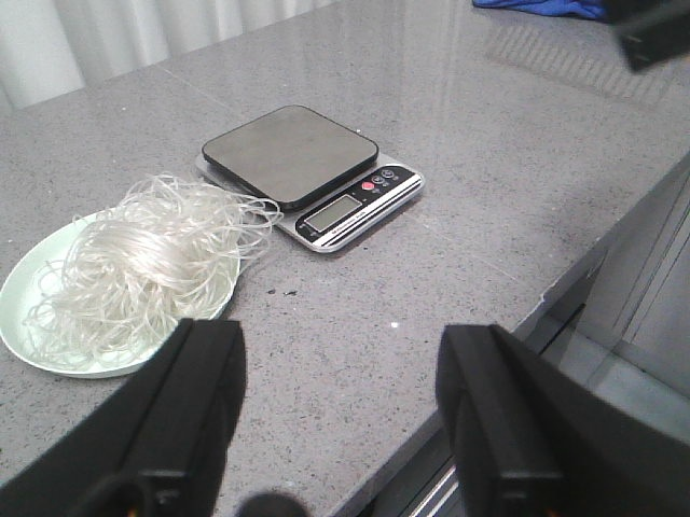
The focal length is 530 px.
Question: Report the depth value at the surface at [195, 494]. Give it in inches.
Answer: Close to 3.0 in.

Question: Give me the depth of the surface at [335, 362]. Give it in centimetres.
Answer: Close to 38.3 cm.

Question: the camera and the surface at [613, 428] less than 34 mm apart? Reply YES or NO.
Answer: NO

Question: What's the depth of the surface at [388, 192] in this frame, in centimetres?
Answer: Around 49.7 cm.

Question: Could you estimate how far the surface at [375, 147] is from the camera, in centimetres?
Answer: Close to 53.1 cm.

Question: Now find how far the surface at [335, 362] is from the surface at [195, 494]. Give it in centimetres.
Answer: 31.1 cm or so.

